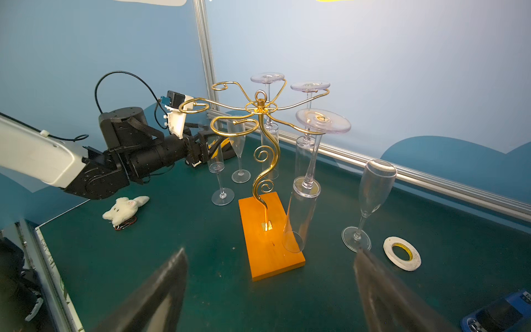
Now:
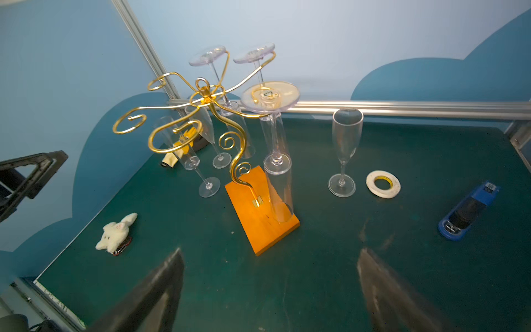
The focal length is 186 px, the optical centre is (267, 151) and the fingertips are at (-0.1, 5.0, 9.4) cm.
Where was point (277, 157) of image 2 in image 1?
[308, 182]
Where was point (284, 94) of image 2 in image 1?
[336, 122]
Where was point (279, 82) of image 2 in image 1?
[330, 113]
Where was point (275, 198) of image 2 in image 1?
[288, 227]
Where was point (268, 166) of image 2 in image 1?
[297, 188]
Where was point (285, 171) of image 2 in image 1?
[313, 196]
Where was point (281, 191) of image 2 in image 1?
[297, 223]
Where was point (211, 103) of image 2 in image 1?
[263, 114]
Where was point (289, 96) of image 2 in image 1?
[340, 124]
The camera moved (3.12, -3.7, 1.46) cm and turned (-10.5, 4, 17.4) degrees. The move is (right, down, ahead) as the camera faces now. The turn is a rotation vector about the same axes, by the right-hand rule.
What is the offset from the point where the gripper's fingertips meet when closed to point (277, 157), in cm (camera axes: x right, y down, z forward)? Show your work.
Same point in image 1: (308, 182)
Lens distortion: small, but non-square pixels can throw off triangulation
Estimated depth ≈ 28.5 cm
Right of the camera = (x - centre x) × depth / focal length = (277 - 267) × 28.5 / 186 = 1.5 cm
Down from the camera = (y - centre y) × depth / focal length = (157 - 151) × 28.5 / 186 = 0.9 cm
From the fingertips = (right, down, depth) - fingertips = (1.5, 0.9, 28.5) - (-0.1, 5.0, 9.4) = (1.6, -4.1, 19.1) cm
Is that point where the fingertips would close? no
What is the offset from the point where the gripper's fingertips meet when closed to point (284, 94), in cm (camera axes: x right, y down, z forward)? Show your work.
Same point in image 1: (336, 122)
Lens distortion: small
With the camera's turn undone = (336, 122) rotated by (10.5, -4, -17.4) degrees = (308, 69)
Disparity in y = 69 - 94 = -25 px
Pixels from centre = 69 - 151 = -82 px
Depth = (focal length × move down - pixels from centre × move ahead) / disparity = (186 × (-3.7) - (-82) × 1.46) / (-25) = (-688.2 - (-119.72)) / (-25) = -568.48 / (-25) = 22.7 cm
Right of the camera ≈ 2.2 cm
Down from the camera ≈ -6.5 cm
From the fingertips = (right, down, depth) - fingertips = (2.2, -6.5, 22.7) - (-0.1, 5.0, 9.4) = (2.3, -11.5, 13.3) cm
Is that point where the fingertips would close? no
